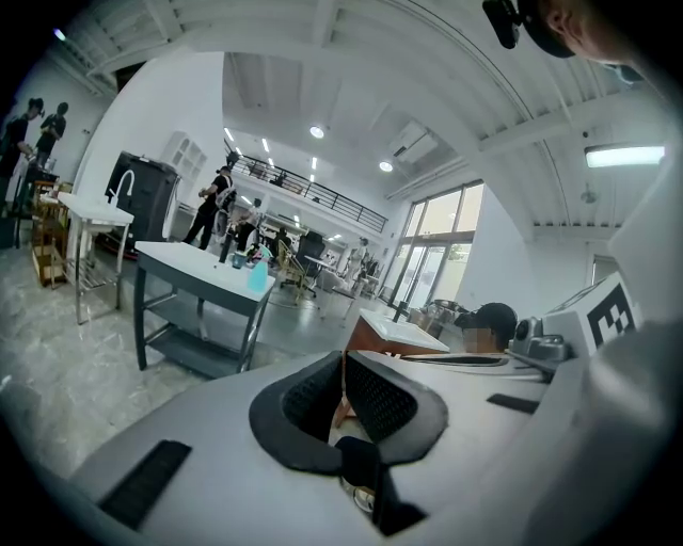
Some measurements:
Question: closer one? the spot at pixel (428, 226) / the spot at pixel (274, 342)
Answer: the spot at pixel (274, 342)

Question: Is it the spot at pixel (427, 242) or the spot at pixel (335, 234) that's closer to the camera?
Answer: the spot at pixel (427, 242)

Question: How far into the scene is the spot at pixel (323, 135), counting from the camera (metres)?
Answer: 4.80 m

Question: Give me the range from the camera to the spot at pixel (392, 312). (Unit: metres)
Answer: 4.52 m

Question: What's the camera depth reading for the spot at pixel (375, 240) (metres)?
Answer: 6.55 m

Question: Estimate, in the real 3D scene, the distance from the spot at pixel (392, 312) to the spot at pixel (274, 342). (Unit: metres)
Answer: 3.98 m

